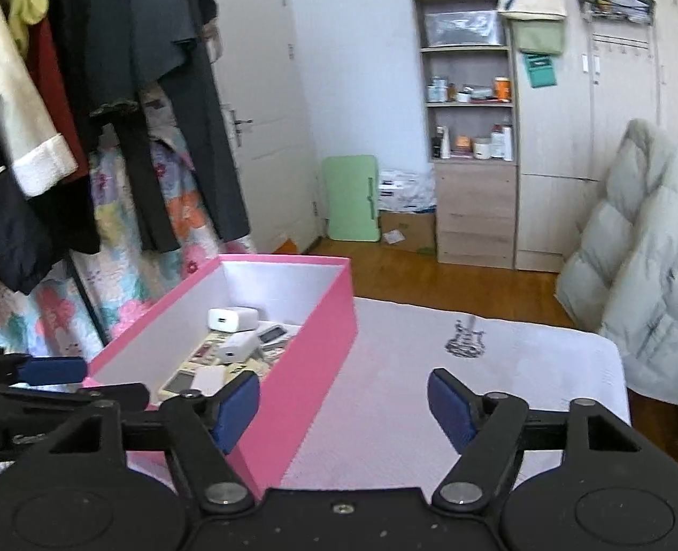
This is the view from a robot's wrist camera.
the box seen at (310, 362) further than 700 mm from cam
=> No.
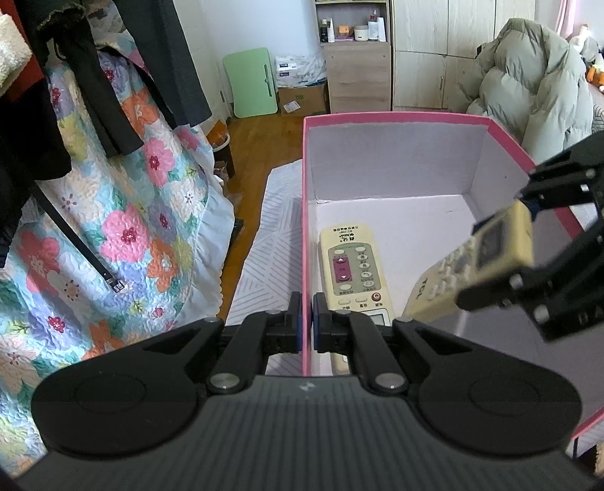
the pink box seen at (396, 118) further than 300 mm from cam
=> No.
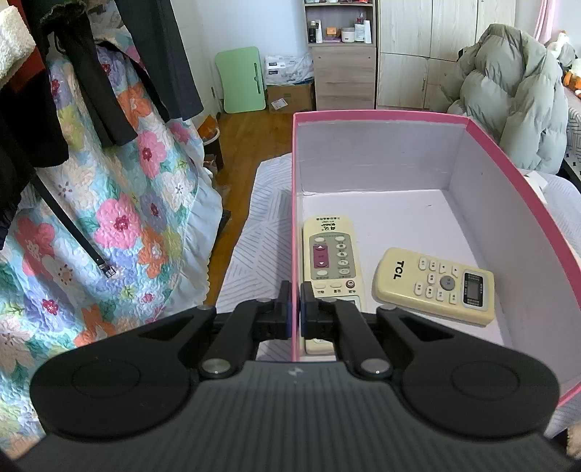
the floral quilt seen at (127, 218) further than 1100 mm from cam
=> No.
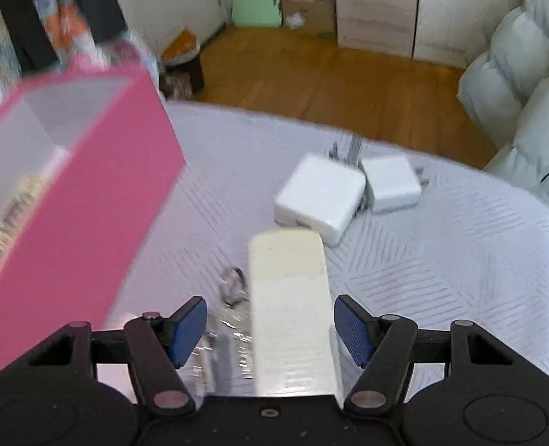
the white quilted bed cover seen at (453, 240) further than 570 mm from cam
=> No.
